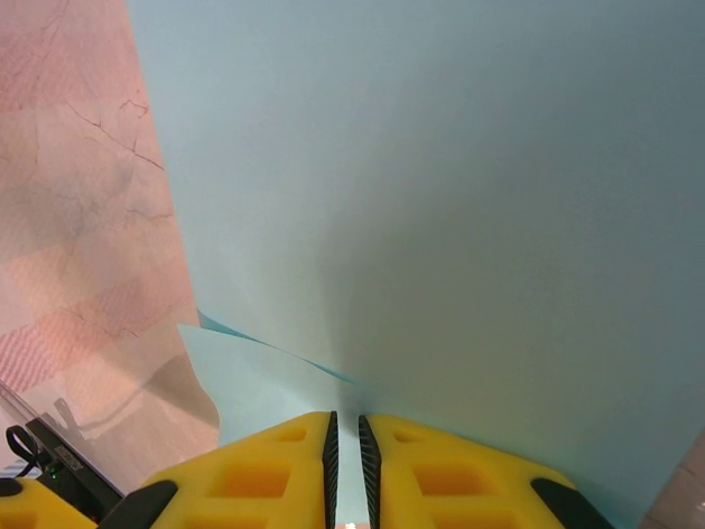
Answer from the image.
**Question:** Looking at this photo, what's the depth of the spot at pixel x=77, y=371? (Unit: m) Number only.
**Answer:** 0.23

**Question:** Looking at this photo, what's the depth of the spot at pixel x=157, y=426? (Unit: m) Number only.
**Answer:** 0.18

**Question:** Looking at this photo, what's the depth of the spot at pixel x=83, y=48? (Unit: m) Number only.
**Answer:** 0.10

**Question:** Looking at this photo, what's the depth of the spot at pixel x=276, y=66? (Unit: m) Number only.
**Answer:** 0.07

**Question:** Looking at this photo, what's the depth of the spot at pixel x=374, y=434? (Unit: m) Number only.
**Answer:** 0.08

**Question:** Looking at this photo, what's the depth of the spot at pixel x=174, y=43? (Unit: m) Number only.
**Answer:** 0.08

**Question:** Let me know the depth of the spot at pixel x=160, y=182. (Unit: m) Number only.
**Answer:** 0.10

